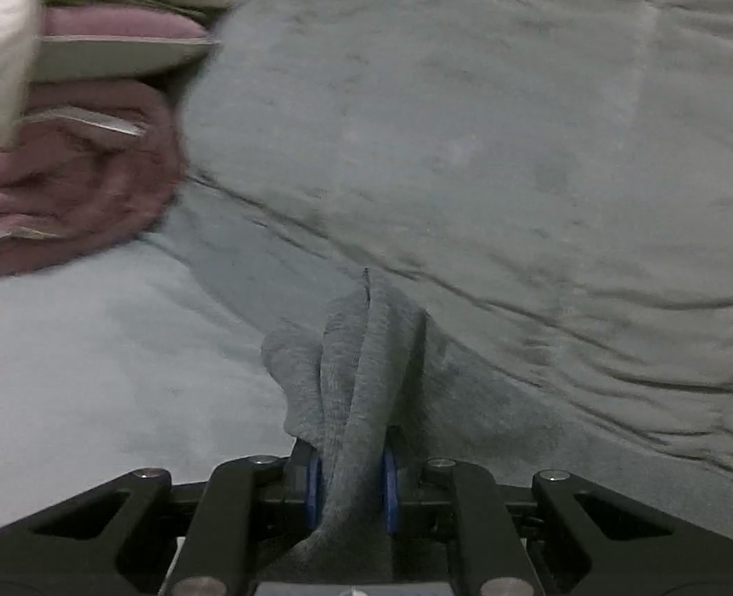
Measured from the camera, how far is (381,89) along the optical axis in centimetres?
51.4

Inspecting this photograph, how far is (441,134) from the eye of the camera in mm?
459

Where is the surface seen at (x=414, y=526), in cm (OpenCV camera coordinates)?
(1.0, 4.4, 9.5)

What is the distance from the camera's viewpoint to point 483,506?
0.269ft

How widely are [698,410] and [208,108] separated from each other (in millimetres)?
747

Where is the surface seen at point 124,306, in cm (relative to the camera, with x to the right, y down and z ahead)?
(-29.0, 0.9, 57.8)

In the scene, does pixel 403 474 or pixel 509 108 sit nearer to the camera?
pixel 403 474

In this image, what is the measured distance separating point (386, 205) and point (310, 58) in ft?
0.813

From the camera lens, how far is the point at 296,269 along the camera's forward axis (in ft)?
1.925

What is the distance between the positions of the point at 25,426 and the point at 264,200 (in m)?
0.399

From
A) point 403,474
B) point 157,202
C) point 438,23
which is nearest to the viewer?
point 403,474

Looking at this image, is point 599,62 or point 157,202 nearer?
point 599,62

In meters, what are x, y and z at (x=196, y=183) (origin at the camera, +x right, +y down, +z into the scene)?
(-0.273, -0.186, 0.796)

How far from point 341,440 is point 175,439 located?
29.7cm

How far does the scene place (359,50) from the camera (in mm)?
543

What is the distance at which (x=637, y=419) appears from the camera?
1.149 feet

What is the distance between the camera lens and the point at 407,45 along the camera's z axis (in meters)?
0.497

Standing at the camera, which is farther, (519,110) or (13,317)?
(13,317)

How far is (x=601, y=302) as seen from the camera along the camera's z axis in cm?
36.8

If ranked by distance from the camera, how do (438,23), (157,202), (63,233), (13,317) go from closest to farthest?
(438,23)
(13,317)
(63,233)
(157,202)

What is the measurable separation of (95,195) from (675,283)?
790 mm

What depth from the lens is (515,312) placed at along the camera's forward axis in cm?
41.2

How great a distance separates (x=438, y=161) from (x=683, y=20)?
0.260 metres
